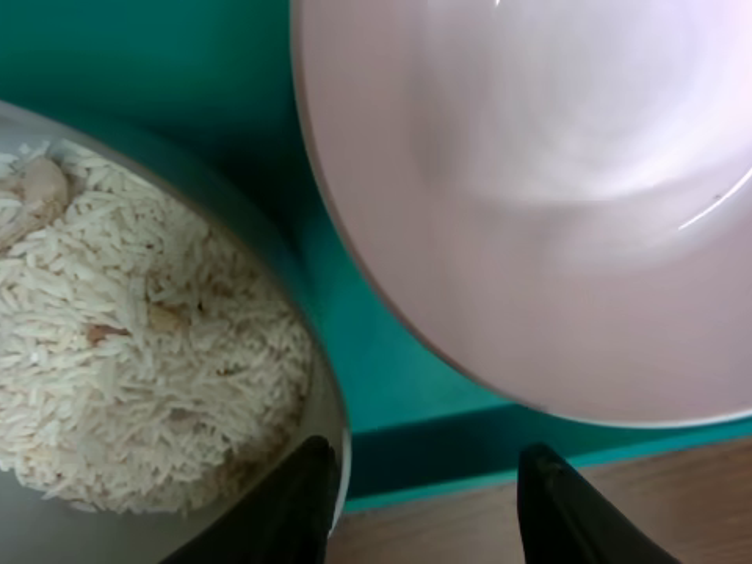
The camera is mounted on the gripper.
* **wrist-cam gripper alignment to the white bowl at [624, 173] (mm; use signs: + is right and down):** (45, -44)
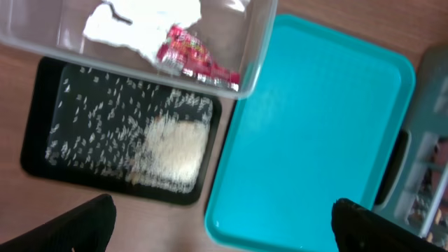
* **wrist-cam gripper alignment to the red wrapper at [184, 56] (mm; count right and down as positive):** (-62, -16)
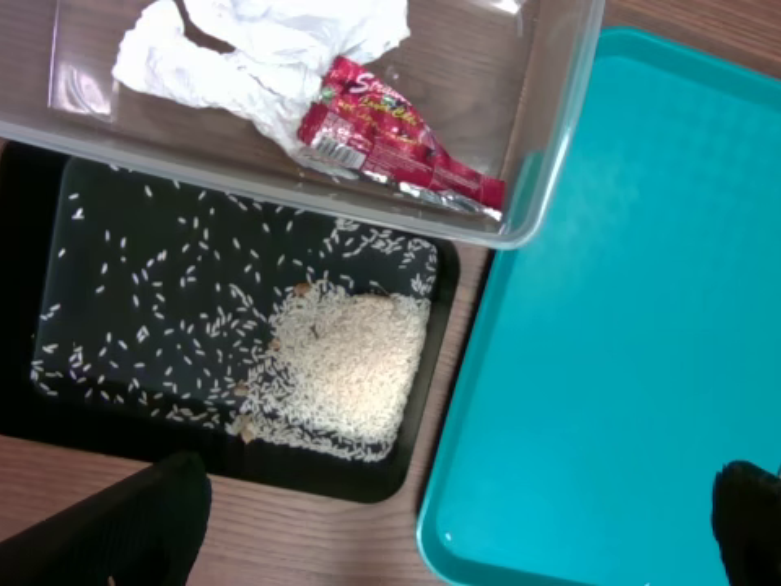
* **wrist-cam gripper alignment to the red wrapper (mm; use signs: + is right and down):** (-60, -19)
